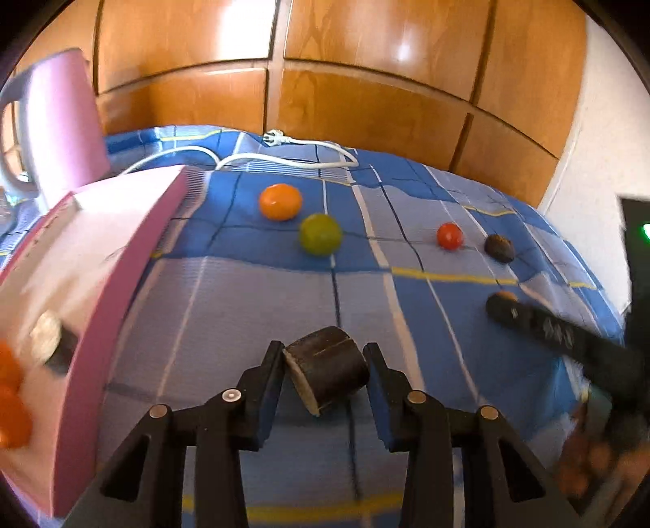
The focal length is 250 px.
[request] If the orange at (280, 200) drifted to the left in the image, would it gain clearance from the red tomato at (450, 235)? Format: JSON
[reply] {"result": "yes"}
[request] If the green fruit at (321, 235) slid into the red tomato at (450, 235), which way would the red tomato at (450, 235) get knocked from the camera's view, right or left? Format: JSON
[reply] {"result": "right"}
